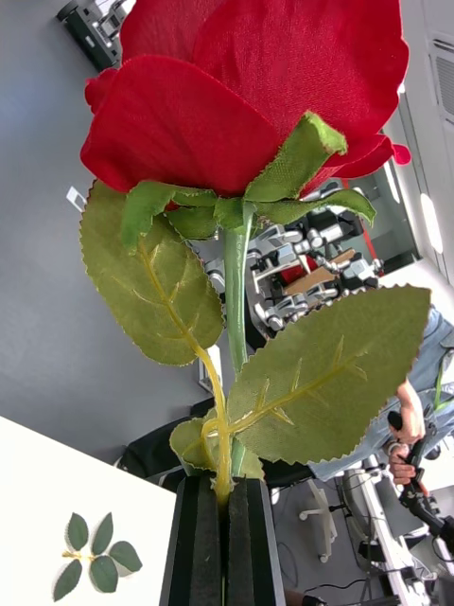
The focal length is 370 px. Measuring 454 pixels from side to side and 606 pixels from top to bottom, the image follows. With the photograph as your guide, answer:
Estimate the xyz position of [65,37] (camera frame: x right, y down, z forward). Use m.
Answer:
(-1.308, -2.187, 3.014)

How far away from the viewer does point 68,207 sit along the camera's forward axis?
2099 mm

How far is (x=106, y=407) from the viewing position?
66.96 inches

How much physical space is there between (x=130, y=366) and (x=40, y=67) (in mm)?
2106

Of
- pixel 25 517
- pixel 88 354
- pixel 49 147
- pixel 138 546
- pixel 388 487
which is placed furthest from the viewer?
pixel 388 487

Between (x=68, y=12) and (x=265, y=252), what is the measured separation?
8.264 feet

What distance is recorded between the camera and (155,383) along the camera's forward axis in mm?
2122

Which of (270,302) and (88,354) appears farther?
(270,302)

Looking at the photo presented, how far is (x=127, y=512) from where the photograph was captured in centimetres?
57.6

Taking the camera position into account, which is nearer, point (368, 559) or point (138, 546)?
point (138, 546)

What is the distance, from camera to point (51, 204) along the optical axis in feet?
6.49

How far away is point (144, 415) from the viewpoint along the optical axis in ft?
6.30

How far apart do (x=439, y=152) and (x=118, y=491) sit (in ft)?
16.52

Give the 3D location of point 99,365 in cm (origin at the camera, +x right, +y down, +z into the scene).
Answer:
(-60.2, 29.7, 178.1)

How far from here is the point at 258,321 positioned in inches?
155.45

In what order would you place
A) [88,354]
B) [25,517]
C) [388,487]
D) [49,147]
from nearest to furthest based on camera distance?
[25,517] < [88,354] < [49,147] < [388,487]

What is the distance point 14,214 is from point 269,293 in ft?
13.68

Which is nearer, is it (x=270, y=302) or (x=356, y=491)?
(x=356, y=491)

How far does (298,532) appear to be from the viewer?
9.849ft

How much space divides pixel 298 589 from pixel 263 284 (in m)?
3.73

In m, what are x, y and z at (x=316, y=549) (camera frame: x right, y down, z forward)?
(0.786, 2.121, 3.156)

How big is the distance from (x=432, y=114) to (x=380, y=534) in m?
4.18

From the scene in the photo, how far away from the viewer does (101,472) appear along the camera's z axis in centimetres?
56.8
